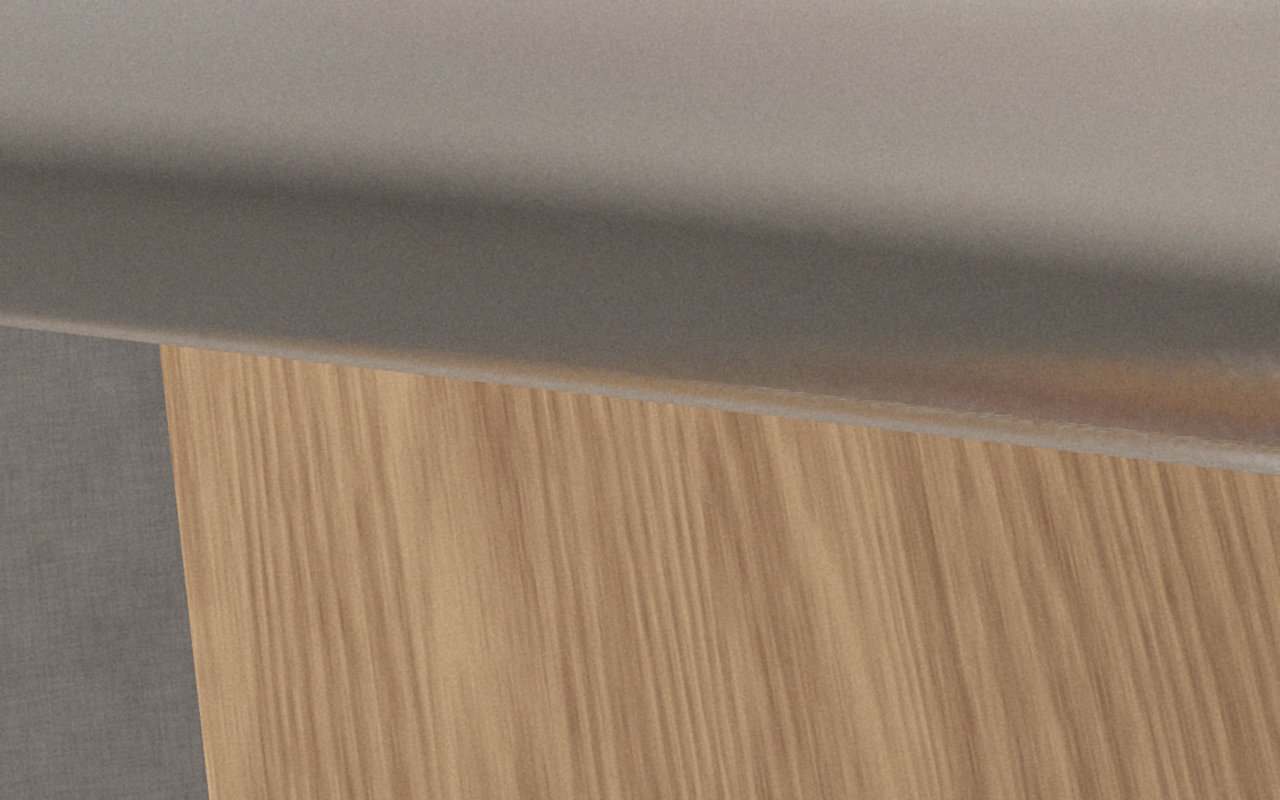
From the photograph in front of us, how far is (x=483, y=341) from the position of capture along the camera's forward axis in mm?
205

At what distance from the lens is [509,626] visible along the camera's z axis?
0.707 m

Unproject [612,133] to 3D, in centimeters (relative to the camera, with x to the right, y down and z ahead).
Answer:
(-0.2, -1.7, 18.5)

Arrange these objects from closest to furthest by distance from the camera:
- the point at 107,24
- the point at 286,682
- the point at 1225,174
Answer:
1. the point at 1225,174
2. the point at 107,24
3. the point at 286,682

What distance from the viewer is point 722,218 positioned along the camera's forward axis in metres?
0.185

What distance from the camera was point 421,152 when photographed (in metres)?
0.190

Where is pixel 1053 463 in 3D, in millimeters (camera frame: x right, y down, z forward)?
(106, 16, 731)

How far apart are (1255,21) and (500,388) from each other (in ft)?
1.855

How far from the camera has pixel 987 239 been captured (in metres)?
0.180

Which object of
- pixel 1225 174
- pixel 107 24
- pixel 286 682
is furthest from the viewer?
pixel 286 682

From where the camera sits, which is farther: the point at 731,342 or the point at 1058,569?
the point at 1058,569

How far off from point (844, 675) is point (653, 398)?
19.57 inches

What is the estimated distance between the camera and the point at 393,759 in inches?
27.32

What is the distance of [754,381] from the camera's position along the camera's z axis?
0.200m

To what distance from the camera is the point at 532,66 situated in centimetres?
18.4

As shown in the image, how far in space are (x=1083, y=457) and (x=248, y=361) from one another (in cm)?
21.5

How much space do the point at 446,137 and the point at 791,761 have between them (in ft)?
1.723

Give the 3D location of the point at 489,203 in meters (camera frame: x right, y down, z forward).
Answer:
(-0.010, -0.013, 0.190)

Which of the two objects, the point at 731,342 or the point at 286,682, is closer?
the point at 731,342

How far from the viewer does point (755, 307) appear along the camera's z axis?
0.192 meters

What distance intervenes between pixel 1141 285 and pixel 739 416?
21.69 inches
